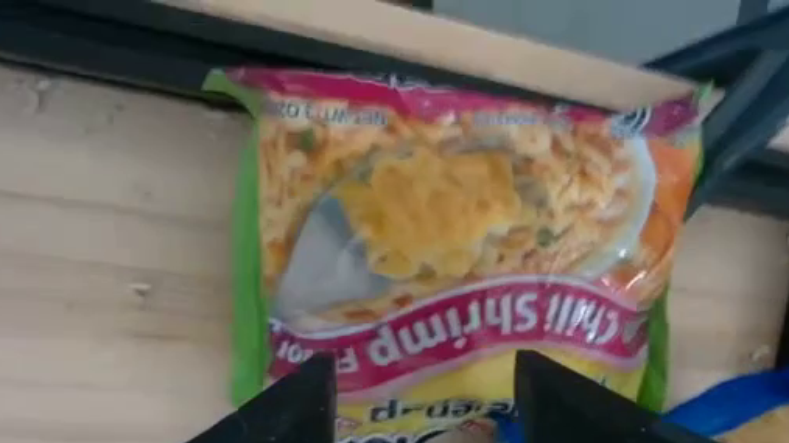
(1) How should the jaws travel relative to themselves to get to the green-edged packet at (x=452, y=247)?
Solution: right by 5 mm; up by 23 mm; forward by 15 mm
(2) How far is the blue packet at (x=761, y=436) beyond where the jaws currently end, along the gripper axis?
Solution: 26 mm
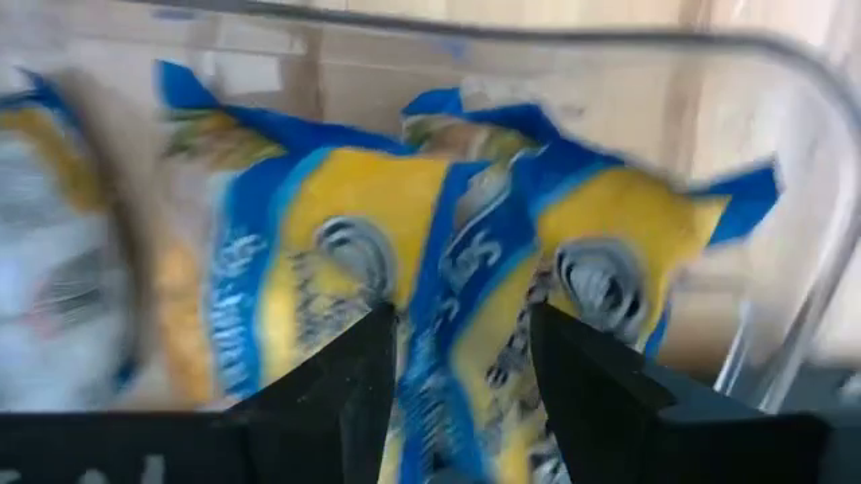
(3) How should the jaws travel relative to themselves to get to the blue-and-yellow packets at (x=402, y=269)?
Solution: left by 16 mm; up by 13 mm; forward by 1 mm
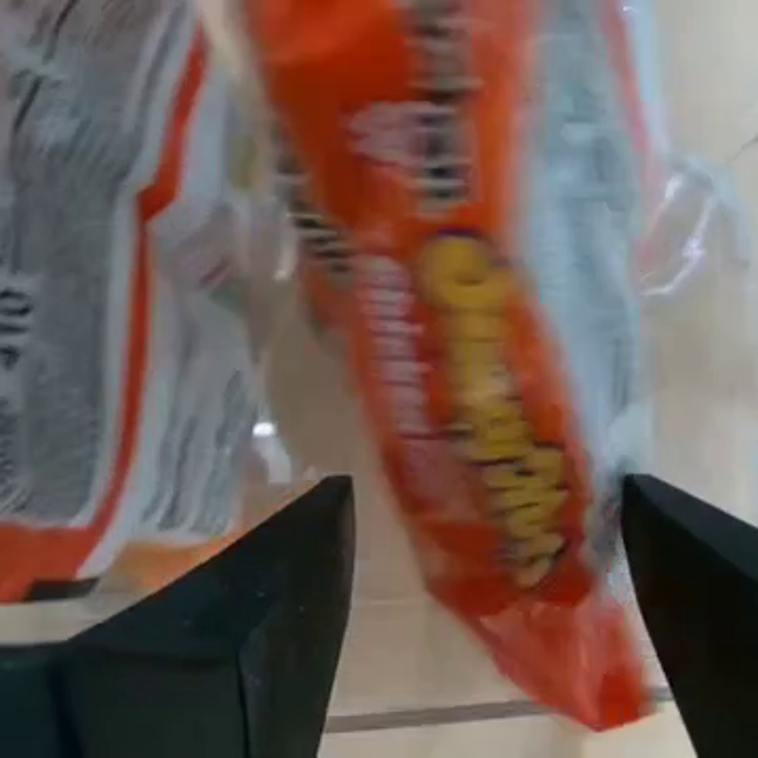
(4) How should the jaws travel relative to themselves to get to the orange-red pkt at (x=470, y=316)?
Solution: left by 6 mm; up by 32 mm; back by 9 mm
